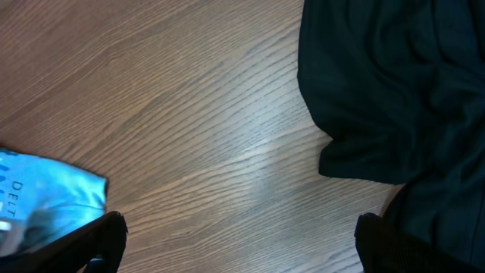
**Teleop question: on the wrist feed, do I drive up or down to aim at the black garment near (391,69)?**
Up.

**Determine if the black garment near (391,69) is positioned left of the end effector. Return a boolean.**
False

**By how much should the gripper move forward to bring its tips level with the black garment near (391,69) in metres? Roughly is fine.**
0.20 meters.

